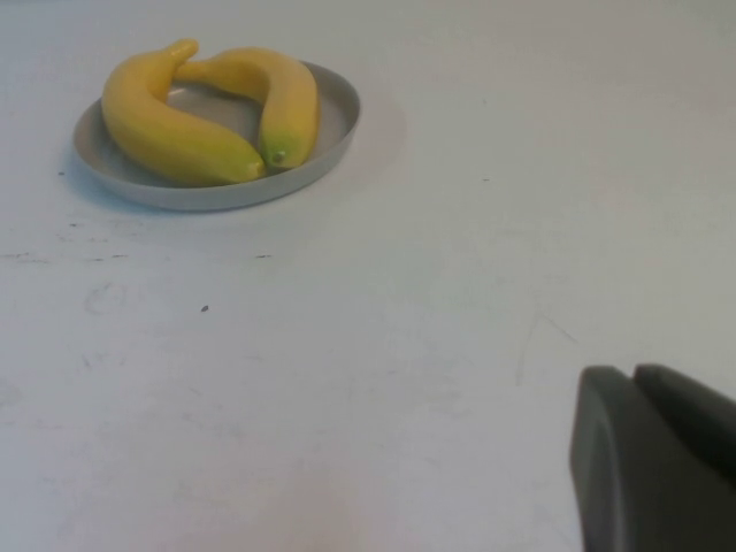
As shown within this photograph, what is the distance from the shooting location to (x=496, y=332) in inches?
12.44

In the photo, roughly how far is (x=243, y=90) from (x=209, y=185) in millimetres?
101

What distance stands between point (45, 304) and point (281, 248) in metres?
0.12

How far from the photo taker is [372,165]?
0.42 m

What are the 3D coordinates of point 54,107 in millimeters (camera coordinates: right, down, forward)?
(-204, -119, 469)

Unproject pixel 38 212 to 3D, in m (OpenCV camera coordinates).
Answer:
(-0.176, -0.040, 0.384)

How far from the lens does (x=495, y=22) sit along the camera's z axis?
56.8cm

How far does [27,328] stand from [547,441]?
0.23m

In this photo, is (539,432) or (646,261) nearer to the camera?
(539,432)

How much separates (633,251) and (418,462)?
0.572ft

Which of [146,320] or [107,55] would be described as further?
[107,55]

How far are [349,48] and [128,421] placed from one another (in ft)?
1.17

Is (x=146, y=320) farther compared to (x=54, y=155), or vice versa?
(x=54, y=155)

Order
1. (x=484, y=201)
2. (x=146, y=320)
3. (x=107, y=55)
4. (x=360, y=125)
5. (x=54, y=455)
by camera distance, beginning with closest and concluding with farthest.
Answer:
(x=54, y=455) → (x=146, y=320) → (x=484, y=201) → (x=360, y=125) → (x=107, y=55)

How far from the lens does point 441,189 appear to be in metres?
0.40

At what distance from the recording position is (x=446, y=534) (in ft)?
0.79

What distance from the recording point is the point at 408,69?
511 mm

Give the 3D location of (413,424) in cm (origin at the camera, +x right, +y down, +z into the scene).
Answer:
(2.2, 5.7, 27.8)

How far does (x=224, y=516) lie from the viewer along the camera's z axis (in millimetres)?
244

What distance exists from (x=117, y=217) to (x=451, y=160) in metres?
0.20

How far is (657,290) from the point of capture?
33.8 centimetres

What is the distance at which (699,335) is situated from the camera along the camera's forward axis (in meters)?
0.31

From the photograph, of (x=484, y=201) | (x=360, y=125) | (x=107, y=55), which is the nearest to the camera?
(x=484, y=201)
